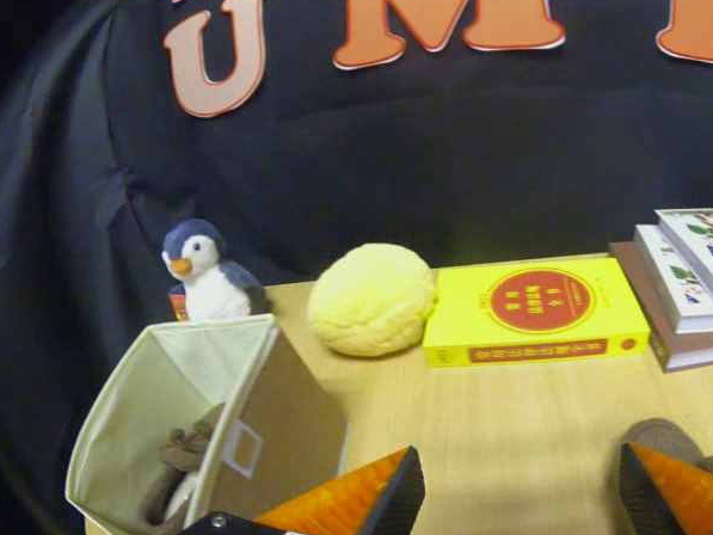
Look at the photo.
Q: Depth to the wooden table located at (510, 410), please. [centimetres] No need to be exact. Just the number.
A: 35
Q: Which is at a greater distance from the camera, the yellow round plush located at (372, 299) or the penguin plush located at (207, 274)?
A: penguin plush
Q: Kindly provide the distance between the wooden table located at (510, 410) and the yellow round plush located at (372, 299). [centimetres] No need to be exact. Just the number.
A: 20
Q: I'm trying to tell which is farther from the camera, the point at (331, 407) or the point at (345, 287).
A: point at (345, 287)
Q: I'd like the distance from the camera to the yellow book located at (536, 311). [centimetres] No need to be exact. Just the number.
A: 42
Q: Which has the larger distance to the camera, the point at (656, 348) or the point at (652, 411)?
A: point at (656, 348)
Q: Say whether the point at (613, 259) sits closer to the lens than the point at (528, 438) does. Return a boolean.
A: false
